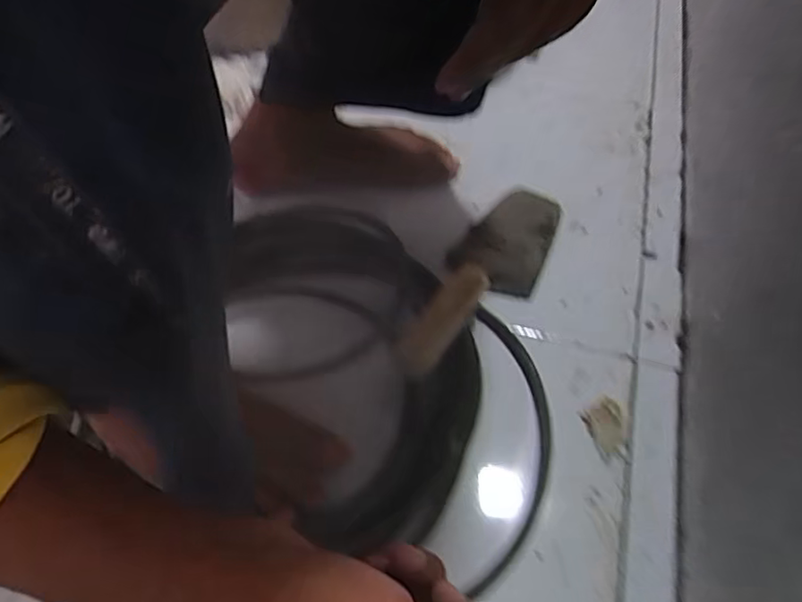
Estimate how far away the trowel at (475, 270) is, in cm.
57.1
